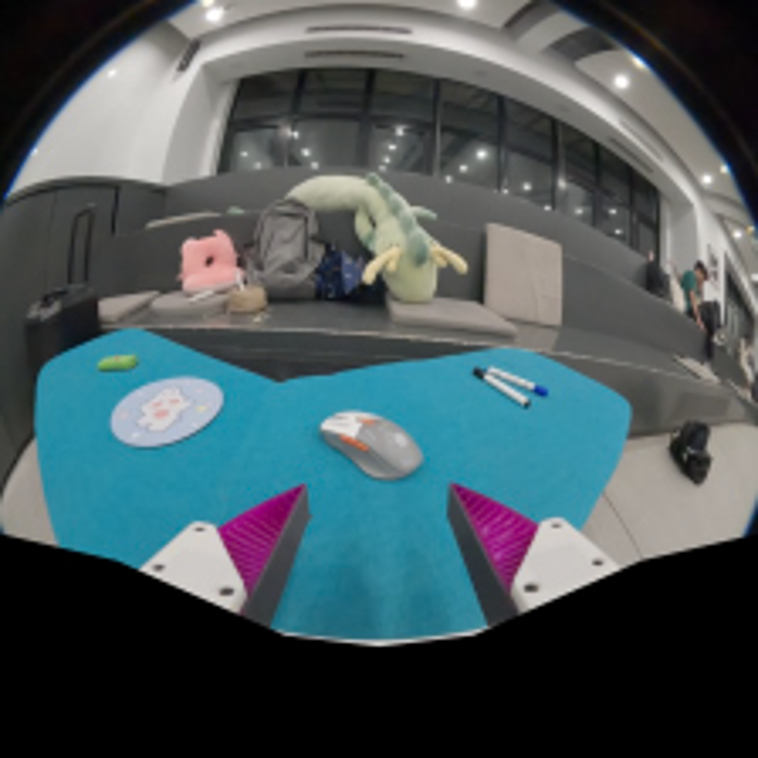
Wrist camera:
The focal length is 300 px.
1. A crop window starts centred on the image; to move it farther from the pink plush, should it slide right or left?
right
2. To bring the pink plush horizontally closer to the long plush toy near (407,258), is moving it leftward in the image the wrong way?
yes
